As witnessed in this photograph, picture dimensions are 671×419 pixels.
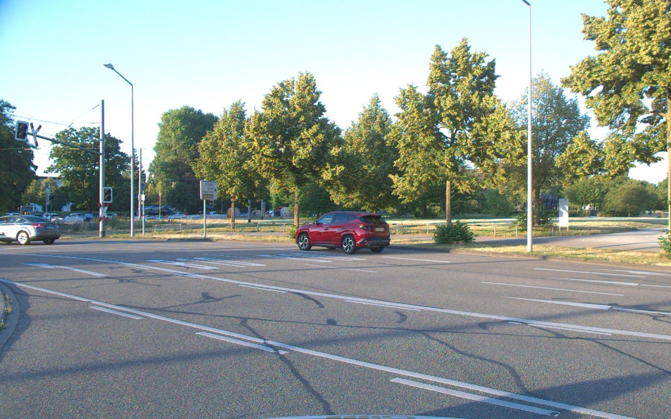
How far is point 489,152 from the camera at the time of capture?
2506 centimetres

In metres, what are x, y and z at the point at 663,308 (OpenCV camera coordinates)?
(5.46, 1.65, 9.56)

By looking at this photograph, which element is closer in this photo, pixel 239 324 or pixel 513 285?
pixel 239 324

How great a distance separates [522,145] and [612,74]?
5.82 meters

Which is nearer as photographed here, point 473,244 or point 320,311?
point 320,311

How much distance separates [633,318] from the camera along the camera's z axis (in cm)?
862

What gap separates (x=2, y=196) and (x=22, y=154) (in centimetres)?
458

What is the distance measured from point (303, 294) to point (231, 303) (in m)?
1.72

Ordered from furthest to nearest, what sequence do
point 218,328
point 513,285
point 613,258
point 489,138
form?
1. point 489,138
2. point 613,258
3. point 513,285
4. point 218,328

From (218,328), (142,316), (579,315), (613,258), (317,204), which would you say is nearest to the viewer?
(218,328)

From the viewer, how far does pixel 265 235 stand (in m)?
38.0

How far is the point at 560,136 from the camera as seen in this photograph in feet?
99.6

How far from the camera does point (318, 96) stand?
3329 centimetres

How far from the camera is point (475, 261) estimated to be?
19.1 m

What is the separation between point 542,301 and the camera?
10.1 m

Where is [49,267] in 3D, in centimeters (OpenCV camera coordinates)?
(-807, 162, 1564)

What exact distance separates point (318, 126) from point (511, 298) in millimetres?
22723

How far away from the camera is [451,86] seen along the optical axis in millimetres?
26885

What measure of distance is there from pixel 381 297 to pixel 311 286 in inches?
76.4

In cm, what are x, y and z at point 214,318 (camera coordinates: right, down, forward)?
(-184, 156, 822)

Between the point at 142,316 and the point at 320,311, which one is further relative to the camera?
the point at 320,311

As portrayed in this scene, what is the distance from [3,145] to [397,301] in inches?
2291

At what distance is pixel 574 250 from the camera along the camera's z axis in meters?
23.0
